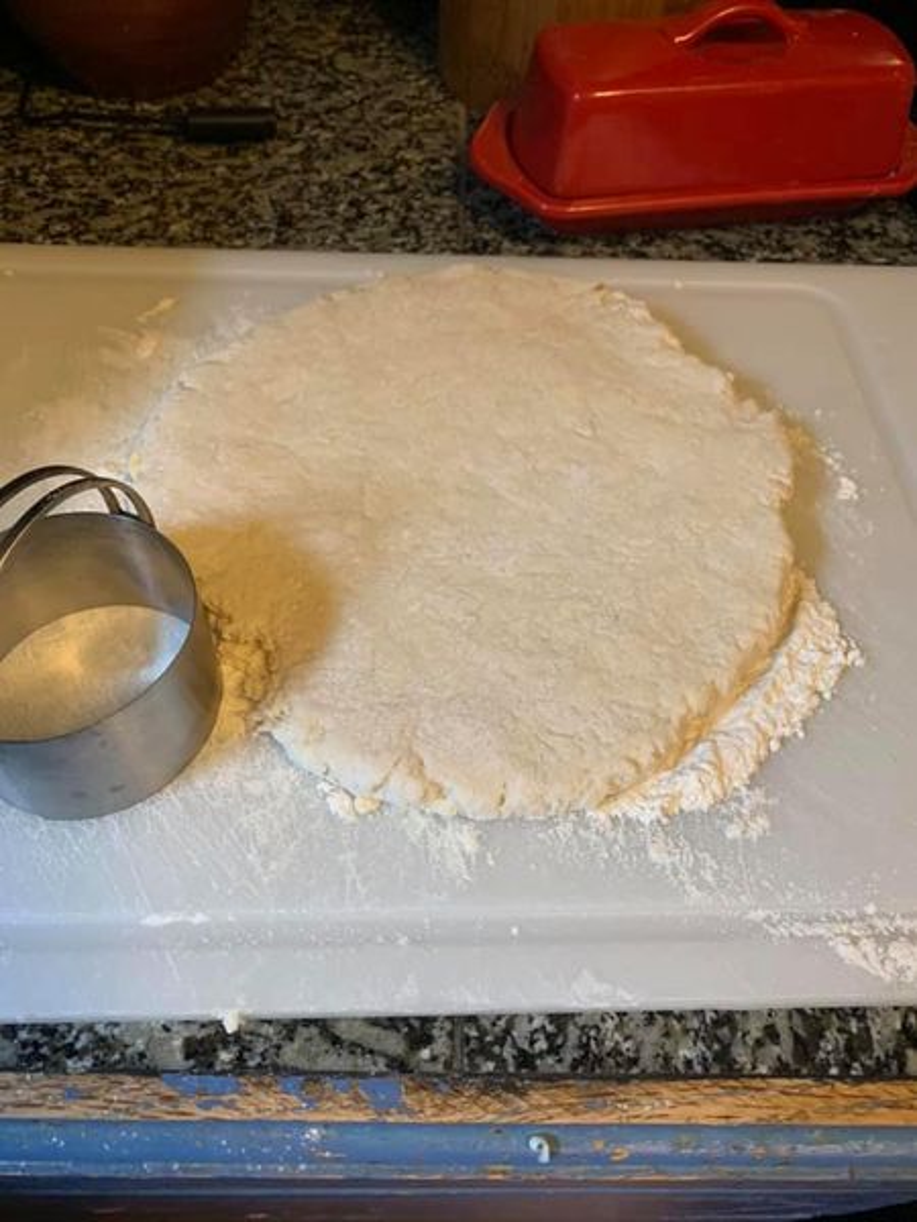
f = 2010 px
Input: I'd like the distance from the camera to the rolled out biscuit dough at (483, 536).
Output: 70 cm
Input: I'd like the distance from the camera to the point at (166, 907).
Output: 62 cm
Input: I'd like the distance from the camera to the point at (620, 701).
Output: 66 cm
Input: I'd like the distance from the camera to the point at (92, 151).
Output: 85 cm
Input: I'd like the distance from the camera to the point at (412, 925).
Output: 62 cm
